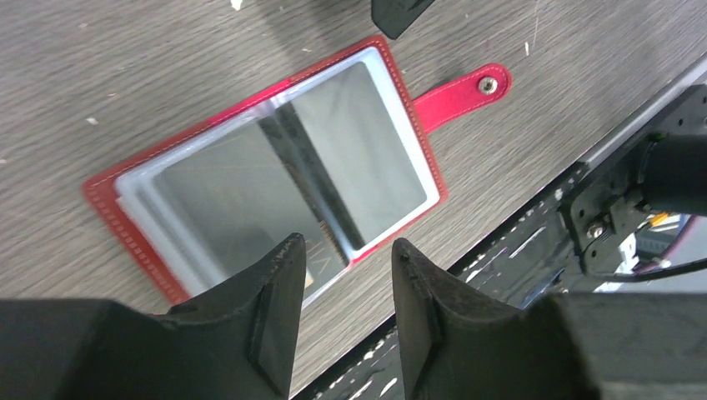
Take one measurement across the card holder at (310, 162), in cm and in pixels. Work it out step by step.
Actual size ≈ 20.3 cm
Edge pixels: (143, 269), (510, 83)
Apparent size = √((510 − 143)² + (269 − 83)²) = 411 px
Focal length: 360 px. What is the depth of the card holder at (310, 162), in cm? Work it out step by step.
Distance = focal length × actual size / apparent size = 360 × 20.3 / 411 = 17.8 cm
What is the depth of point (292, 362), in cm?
11.6
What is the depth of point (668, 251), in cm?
34.4
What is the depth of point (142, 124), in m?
0.154
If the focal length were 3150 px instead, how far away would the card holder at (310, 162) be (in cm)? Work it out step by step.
Distance = focal length × actual size / apparent size = 3150 × 20.3 / 411 = 155.6 cm
